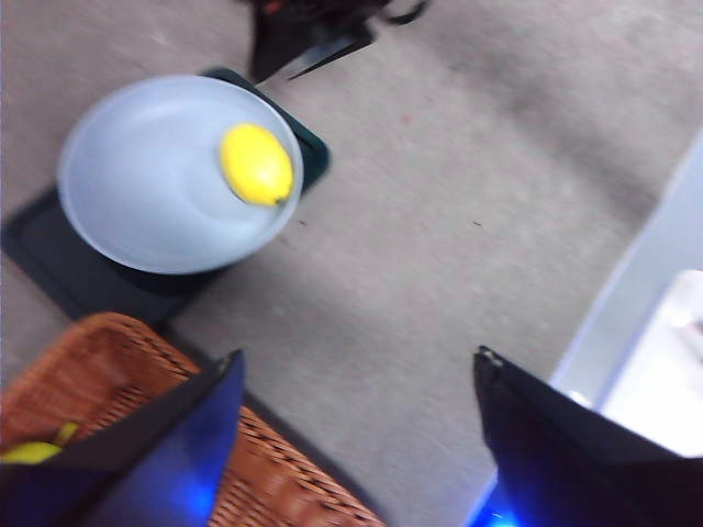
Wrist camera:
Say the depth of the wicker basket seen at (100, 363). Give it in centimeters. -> Approximately 36.9 centimeters
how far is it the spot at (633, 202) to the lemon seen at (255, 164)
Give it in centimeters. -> Approximately 37.0 centimeters
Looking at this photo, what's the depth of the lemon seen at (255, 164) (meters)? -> Approximately 0.422 meters
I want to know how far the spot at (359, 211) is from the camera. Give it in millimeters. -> Approximately 471 millimeters
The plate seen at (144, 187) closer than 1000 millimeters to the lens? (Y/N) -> Y
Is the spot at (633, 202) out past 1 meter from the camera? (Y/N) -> N
